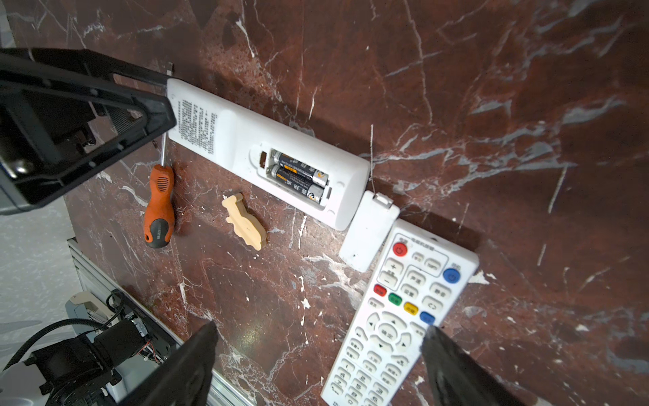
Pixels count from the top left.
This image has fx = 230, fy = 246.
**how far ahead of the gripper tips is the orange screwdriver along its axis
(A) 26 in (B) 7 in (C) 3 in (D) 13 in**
B

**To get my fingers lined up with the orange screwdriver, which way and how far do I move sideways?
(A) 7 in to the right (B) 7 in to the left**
B

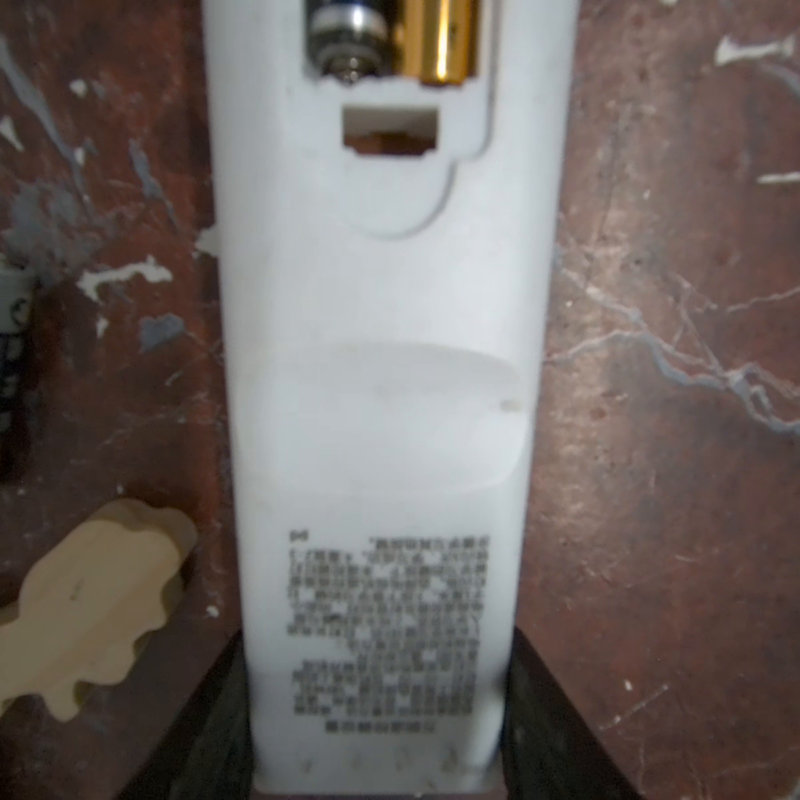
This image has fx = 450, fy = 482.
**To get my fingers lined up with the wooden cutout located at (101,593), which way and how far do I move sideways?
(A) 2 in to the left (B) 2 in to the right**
A

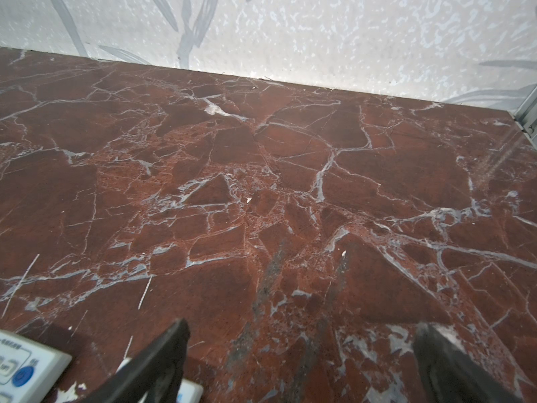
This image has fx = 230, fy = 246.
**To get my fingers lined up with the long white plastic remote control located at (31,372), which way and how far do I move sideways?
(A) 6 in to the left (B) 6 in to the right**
A

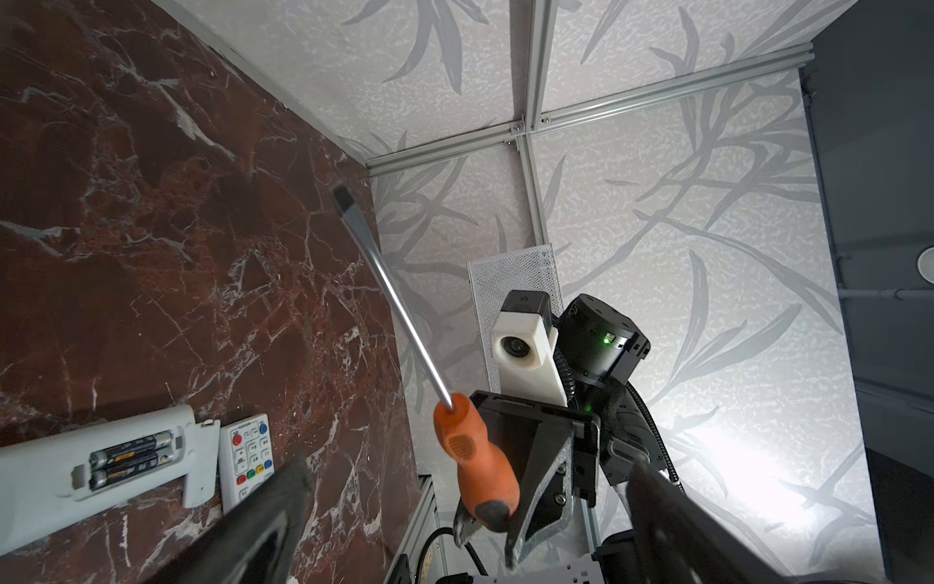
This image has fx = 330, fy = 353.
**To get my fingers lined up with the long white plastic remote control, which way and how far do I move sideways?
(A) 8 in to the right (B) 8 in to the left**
B

